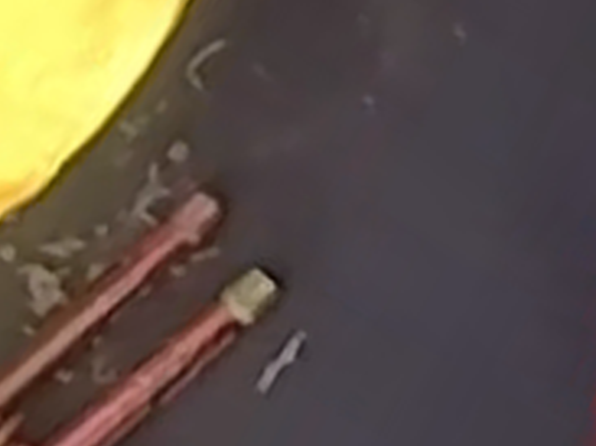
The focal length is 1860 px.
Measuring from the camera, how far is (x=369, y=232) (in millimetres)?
488

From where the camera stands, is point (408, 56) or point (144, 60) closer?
point (144, 60)

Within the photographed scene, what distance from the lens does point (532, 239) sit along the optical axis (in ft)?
1.635

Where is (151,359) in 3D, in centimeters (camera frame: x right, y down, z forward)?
(-3.6, 3.4, 47.0)

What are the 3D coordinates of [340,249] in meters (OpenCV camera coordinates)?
(0.011, 0.007, 0.485)

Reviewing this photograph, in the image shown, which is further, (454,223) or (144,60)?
(454,223)

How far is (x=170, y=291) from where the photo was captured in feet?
1.594

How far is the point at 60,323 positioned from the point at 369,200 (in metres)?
0.086

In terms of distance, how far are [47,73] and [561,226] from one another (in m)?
0.158

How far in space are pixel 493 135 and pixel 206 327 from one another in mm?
97

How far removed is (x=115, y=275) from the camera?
0.485 m

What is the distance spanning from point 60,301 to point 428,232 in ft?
0.319

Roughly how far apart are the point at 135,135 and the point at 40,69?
0.105 meters

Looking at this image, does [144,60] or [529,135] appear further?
[529,135]

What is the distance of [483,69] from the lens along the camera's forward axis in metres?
0.510

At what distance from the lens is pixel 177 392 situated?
0.467 metres

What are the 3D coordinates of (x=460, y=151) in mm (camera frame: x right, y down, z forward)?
(44, -19, 503)

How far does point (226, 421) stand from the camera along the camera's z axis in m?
0.469

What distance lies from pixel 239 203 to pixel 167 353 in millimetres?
48

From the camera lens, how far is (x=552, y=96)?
1.682ft

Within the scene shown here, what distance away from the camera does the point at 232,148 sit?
50.5 cm
